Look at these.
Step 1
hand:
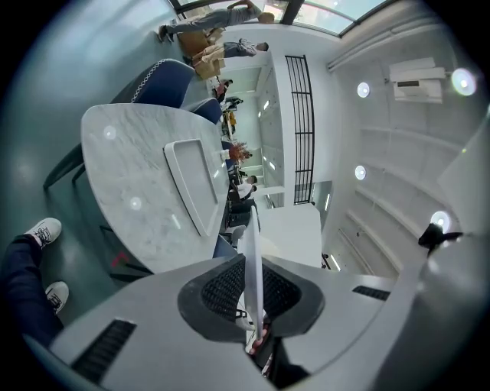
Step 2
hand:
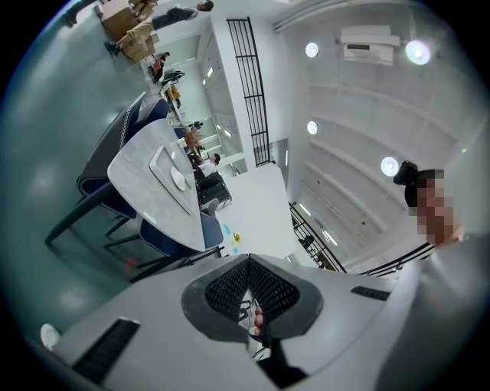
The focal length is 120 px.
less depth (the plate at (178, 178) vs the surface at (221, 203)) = The plate at (178, 178).
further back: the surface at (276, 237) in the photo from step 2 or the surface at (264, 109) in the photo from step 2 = The surface at (264, 109) in the photo from step 2.
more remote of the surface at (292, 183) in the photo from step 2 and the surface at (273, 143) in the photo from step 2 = The surface at (292, 183) in the photo from step 2.
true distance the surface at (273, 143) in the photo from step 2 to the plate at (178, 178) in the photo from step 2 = 5.19 m.
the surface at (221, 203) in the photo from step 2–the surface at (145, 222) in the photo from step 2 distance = 3.19 m.
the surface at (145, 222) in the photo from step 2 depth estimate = 0.58 m.
